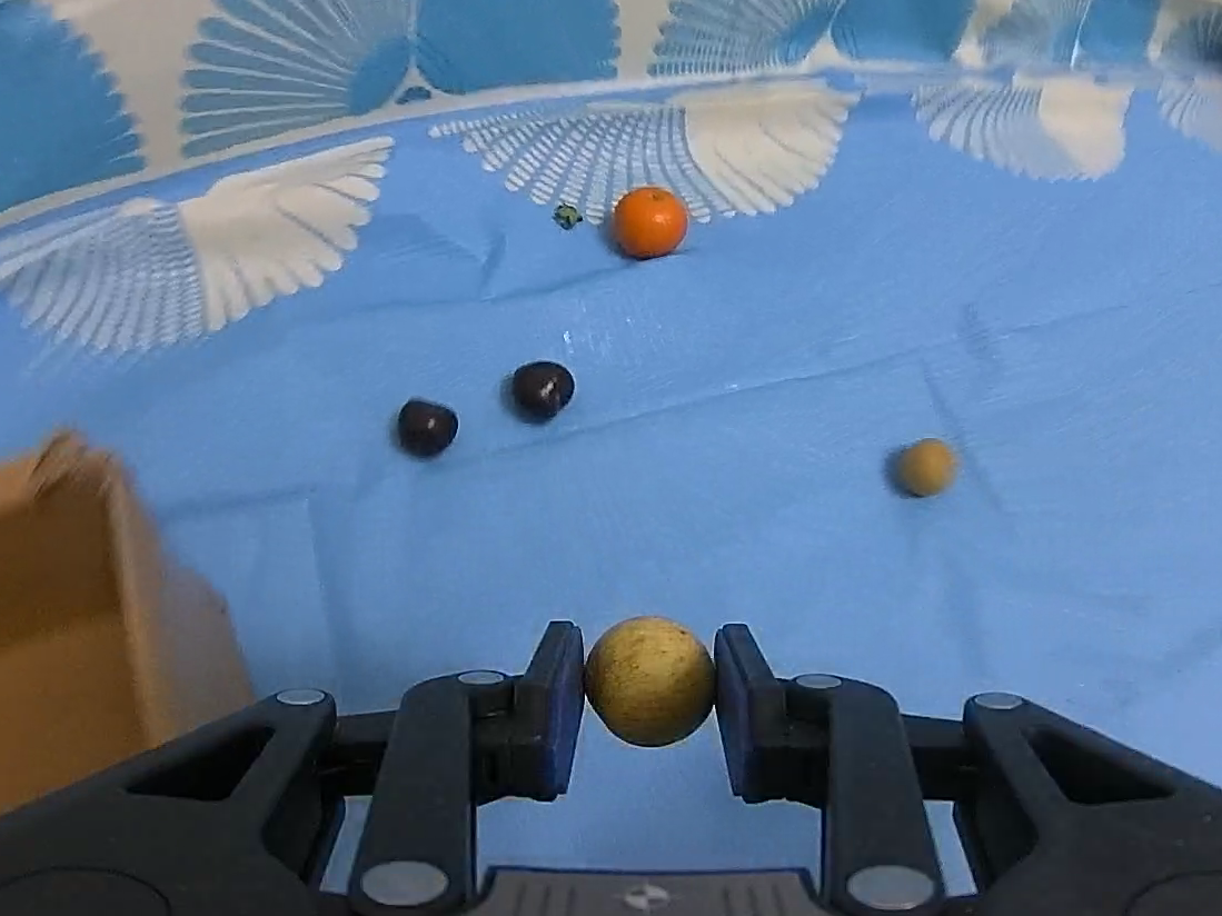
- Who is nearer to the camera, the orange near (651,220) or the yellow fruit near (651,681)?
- From the camera's viewpoint, the closer of the orange near (651,220) and the yellow fruit near (651,681) is the yellow fruit.
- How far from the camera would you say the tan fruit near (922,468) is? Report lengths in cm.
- The camera sees the tan fruit near (922,468) at a depth of 37.1 centimeters.
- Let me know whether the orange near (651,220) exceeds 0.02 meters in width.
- Yes
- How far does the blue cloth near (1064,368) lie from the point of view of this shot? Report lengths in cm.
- The distance from the camera to the blue cloth near (1064,368) is 43.2 centimeters.
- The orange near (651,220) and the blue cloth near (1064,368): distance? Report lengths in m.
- Straight-line distance, the orange near (651,220) to the blue cloth near (1064,368): 0.248 meters.
